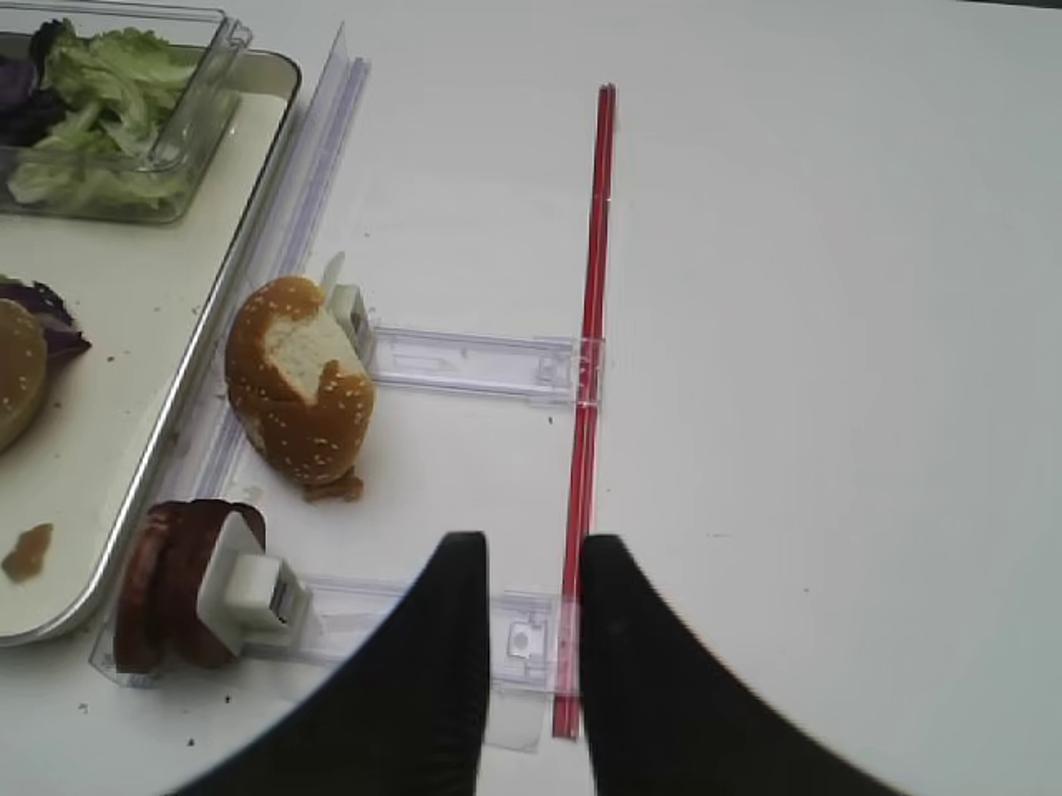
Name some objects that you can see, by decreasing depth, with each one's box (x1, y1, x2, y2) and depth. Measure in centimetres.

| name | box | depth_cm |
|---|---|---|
| purple lettuce leaf | [30, 20, 65, 78] | 46.6 |
| purple lettuce leaf | [0, 56, 40, 113] | 46.3 |
| green lettuce | [8, 20, 194, 211] | 45.7 |
| purple lettuce leaf | [0, 88, 68, 148] | 44.9 |
| clear plastic container | [0, 0, 251, 222] | 42.7 |
| white tray | [0, 53, 300, 645] | 41.8 |
| purple lettuce leaf | [0, 275, 91, 365] | 39.1 |
| red rod | [553, 85, 616, 740] | 36.8 |
| sesame seed bun | [0, 300, 48, 451] | 35.6 |
| sesame seed bun | [226, 277, 375, 501] | 32.5 |

